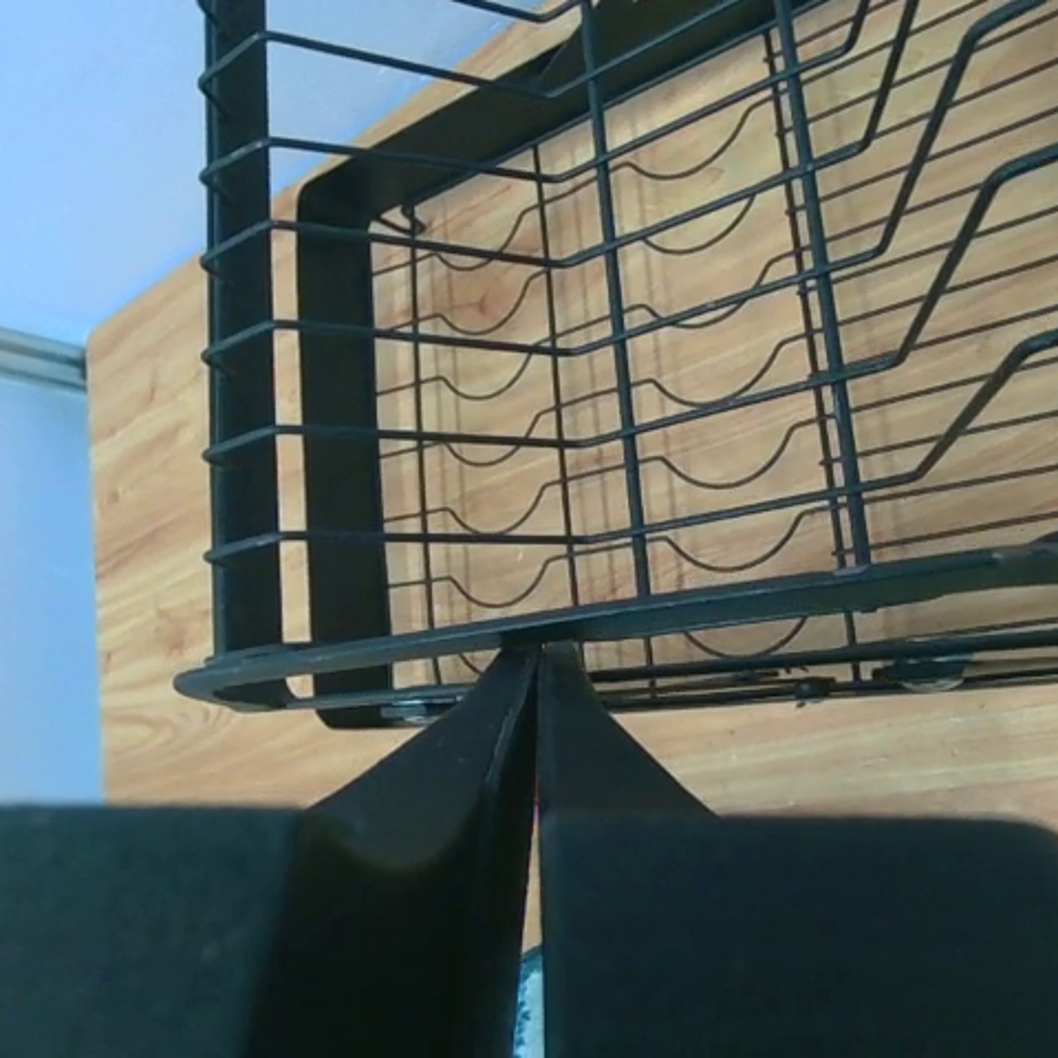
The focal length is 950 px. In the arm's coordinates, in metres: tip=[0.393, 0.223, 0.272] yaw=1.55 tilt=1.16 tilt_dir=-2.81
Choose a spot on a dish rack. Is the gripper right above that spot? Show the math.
Dish rack: pixel (851, 263)
Where the gripper would land: (981, 669)
Error right in the picture ≈ -0.036 m
Error up in the picture ≈ 0.159 m
Picture right, in the arm's axes = (cos(yaw), sin(yaw)) = (cos(1.55), sin(1.55)) = (0.021, 1.000)
Picture up, in the arm's axes = (-sin(yaw), cos(yaw)) = (-1.000, 0.021)
Move = error right × picture right + error up × picture up = -0.036 × (0.021, 1.000) + 0.159 × (-1.000, 0.021) = (-0.160, -0.033) m
New position = tip + move = (0.393, 0.223) + (-0.160, -0.033) = (0.233, 0.190) m
Length of the move = √((-0.160)² + (-0.033)²) = 0.163 m
Lined up (within 0.02 m)? 0.163 ≥ 0.02, so no
